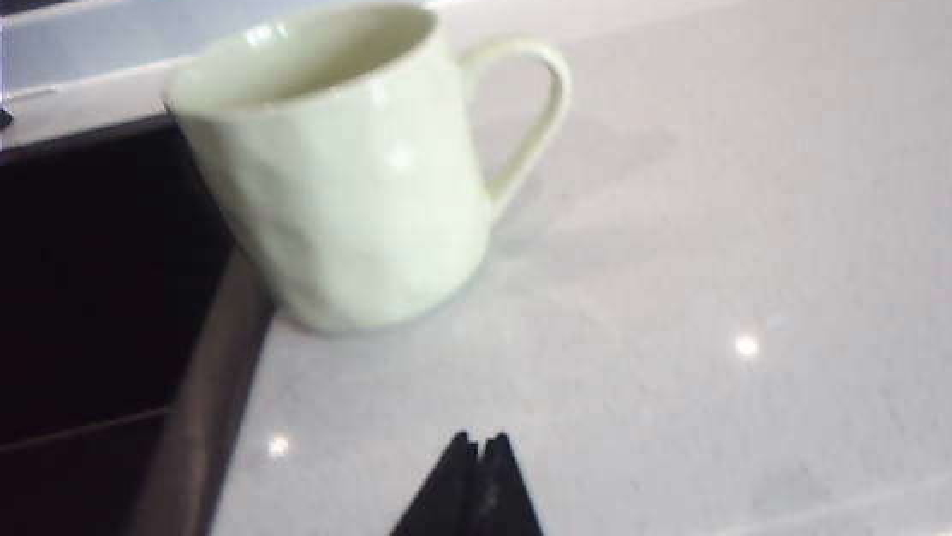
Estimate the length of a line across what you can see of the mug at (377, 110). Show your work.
Real span ≈ 10.9 cm
Edge pixels: (325, 11), (466, 279)
Span in the image = √((466 − 325)² + (279 − 11)²) = 303 px
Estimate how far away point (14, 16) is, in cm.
55.5
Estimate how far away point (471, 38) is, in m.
0.503
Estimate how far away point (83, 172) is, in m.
0.443
